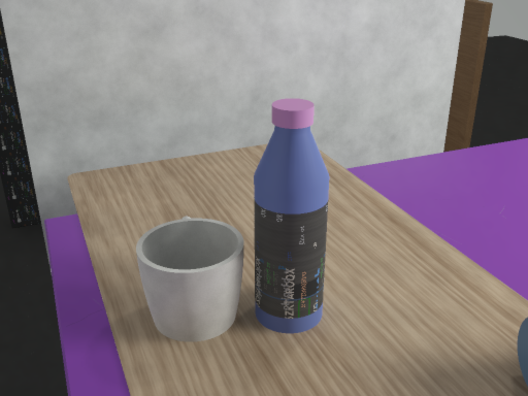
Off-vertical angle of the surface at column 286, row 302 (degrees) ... 0 deg
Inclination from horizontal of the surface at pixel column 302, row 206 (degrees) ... 90 deg
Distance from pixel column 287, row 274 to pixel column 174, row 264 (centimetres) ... 11.1 cm
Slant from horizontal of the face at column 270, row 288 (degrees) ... 90 deg
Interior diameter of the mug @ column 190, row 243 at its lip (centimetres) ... 7.5 cm
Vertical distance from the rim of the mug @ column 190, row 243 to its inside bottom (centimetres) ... 6.6 cm
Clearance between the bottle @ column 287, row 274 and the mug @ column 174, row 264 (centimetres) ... 0.8 cm
